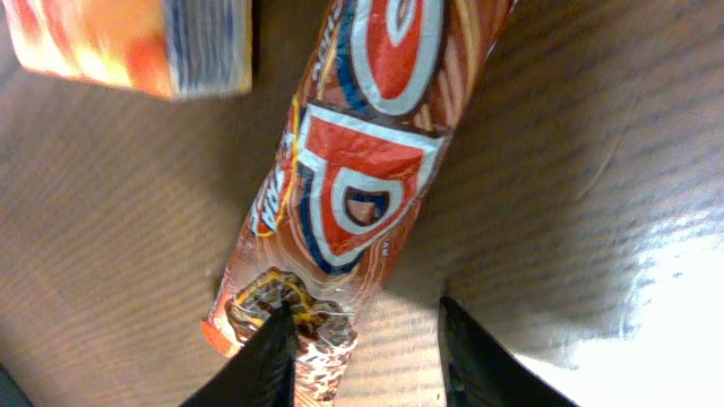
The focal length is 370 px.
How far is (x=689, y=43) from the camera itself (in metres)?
0.060

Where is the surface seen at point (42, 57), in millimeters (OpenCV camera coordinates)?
(-71, -33, 82)

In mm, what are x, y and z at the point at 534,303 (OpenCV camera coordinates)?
(41, 24, 86)

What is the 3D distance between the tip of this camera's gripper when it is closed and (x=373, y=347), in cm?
1.9

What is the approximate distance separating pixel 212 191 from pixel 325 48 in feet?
0.228

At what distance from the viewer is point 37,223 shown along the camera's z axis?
0.165 meters

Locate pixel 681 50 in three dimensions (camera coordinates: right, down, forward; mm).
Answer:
(54, -25, 61)

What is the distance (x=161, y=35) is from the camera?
0.068 m

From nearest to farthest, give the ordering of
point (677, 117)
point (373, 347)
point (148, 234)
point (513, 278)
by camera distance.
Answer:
point (677, 117)
point (513, 278)
point (373, 347)
point (148, 234)

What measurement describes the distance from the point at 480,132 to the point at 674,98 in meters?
0.033

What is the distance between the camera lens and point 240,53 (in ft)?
0.281

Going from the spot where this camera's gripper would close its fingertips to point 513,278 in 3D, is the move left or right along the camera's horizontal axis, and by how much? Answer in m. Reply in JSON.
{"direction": "right", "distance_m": 0.036}

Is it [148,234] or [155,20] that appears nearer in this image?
[155,20]

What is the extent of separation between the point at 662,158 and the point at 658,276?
2.5 cm

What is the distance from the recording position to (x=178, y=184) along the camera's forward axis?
12.0 centimetres

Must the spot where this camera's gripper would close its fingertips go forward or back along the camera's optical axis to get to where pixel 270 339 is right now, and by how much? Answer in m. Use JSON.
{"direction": "back", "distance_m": 0.020}

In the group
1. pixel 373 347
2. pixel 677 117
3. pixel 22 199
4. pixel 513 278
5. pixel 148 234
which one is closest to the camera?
pixel 677 117

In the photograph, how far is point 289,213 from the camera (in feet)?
0.251

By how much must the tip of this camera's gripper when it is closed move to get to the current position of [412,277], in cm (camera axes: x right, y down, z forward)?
(1.4, -1.5, 0.2)

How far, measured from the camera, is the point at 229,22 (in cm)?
8.0

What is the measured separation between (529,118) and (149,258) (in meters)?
0.138

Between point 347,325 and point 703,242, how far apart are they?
0.249 ft

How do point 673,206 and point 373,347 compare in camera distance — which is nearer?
point 673,206

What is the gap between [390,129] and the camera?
6.2 cm

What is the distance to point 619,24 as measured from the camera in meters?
0.063

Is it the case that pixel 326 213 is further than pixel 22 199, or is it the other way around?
pixel 22 199
